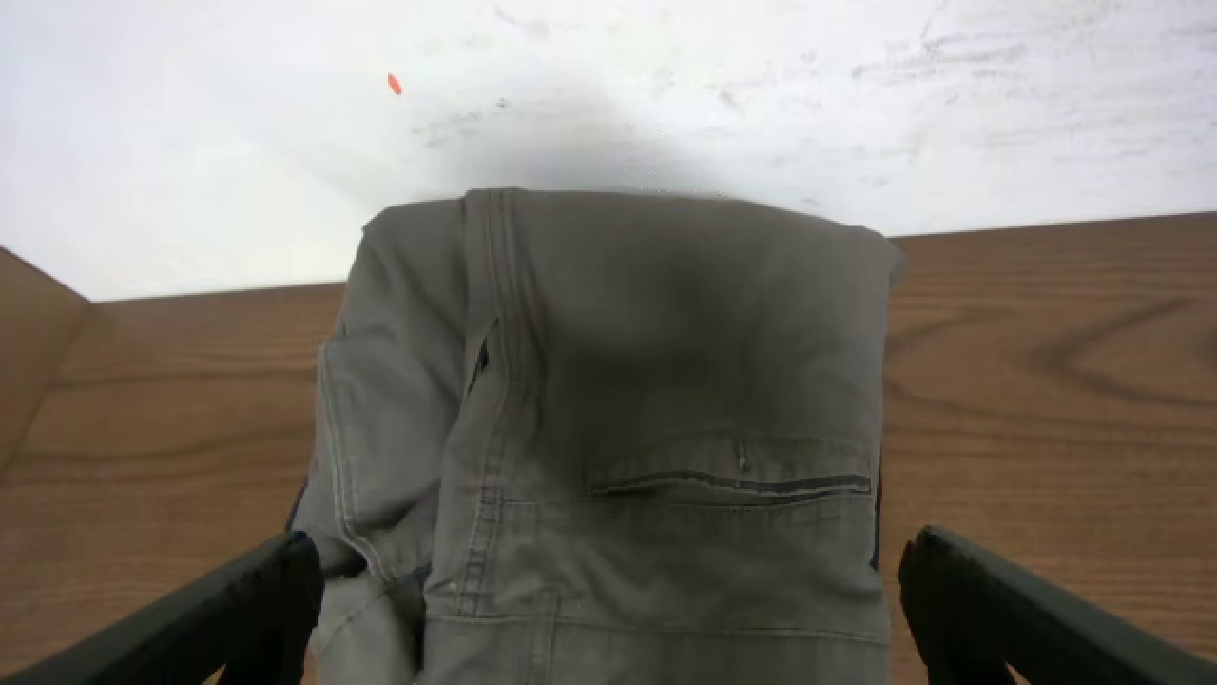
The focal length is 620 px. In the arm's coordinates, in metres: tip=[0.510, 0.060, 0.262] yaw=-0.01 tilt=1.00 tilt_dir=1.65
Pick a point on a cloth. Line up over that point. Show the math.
Cloth: at (584, 512)
Spot straight below the gripper: (664, 655)
Error right in the picture ≈ -0.035 m
Error up in the picture ≈ 0.058 m
Picture right, in the arm's axes = (cos(yaw), sin(yaw)) = (cos(-0.01), sin(-0.01)) = (1.000, -0.010)
Picture up, in the arm's axes = (-sin(yaw), cos(yaw)) = (0.010, 1.000)
Move = error right · picture right + error up · picture up = -0.035 · (1.000, -0.010) + 0.058 · (0.010, 1.000) = (-0.034, 0.058) m
Goal = tip + move = (0.510, 0.060) + (-0.034, 0.058) = (0.476, 0.118) m
Length of the move = √((-0.034)² + 0.058²) = 0.067 m
Already lined up (within 0.02 m)? 0.067 ≥ 0.02, so no
